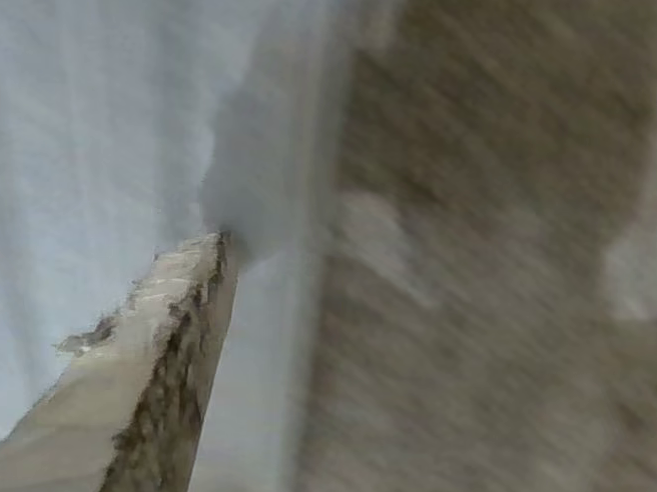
Please identify which of the spot at <579, 37> and the spot at <575, 377> is nearest the camera.
It looks like the spot at <579, 37> is nearer.
Looking at this photo, what's the depth of the spot at <607, 118>?
Its depth is about 0.120 meters.
Compute the norm of the vector from the spot at <365, 155> to the spot at <579, 37>.
Around 0.046 meters, point to point.
Distance of the spot at <353, 170> from the lens?
It's roughly 0.134 meters from the lens.
What is the depth value of the spot at <90, 76>?
The camera is 0.134 meters from the spot at <90, 76>.
Can you tell how far the spot at <35, 88> is from the camera?
It's 0.137 meters away.
Can you tell how far the spot at <365, 155> is from the camera?
Looks like 0.132 meters.
